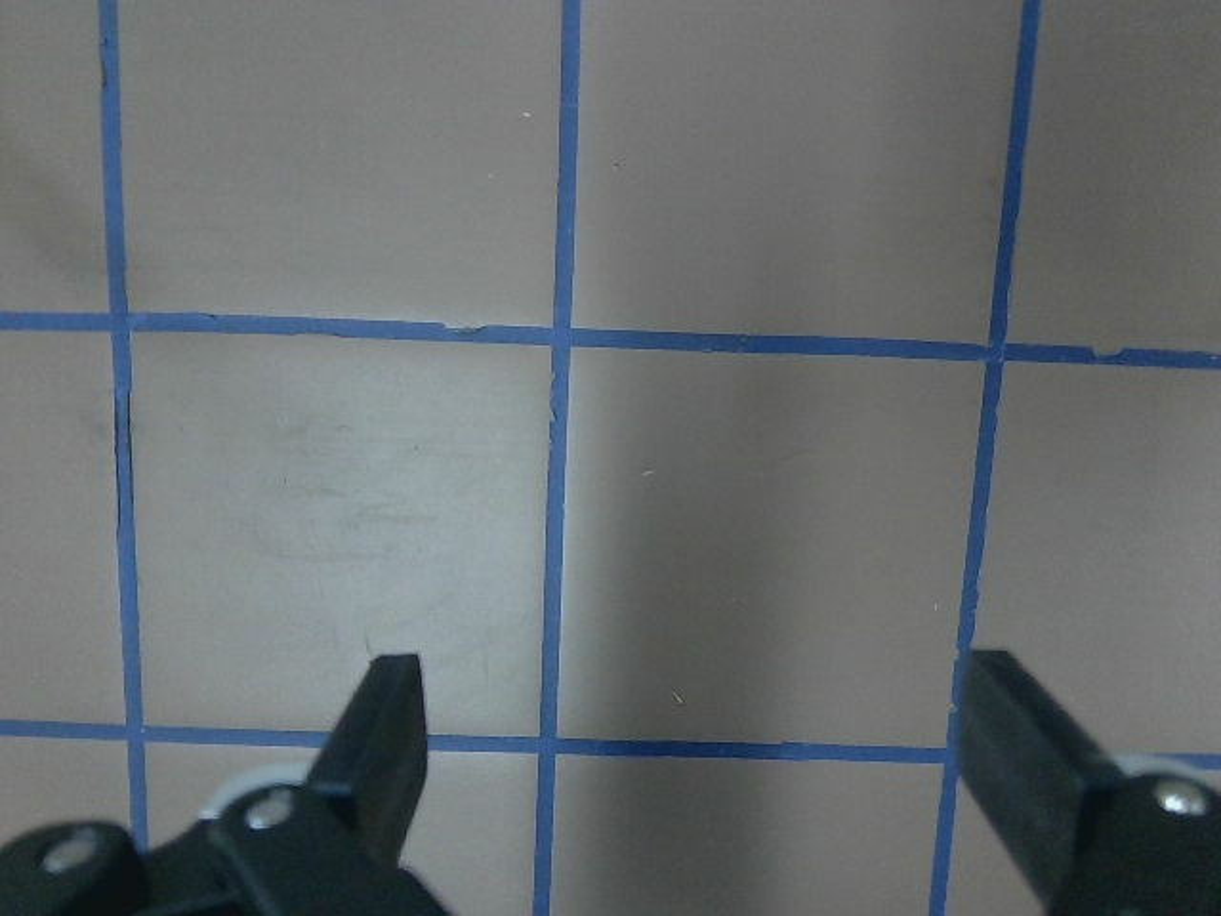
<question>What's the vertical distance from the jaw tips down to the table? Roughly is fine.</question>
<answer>33 cm</answer>
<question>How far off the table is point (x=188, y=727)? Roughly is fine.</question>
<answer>0 cm</answer>
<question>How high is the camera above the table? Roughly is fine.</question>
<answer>49 cm</answer>
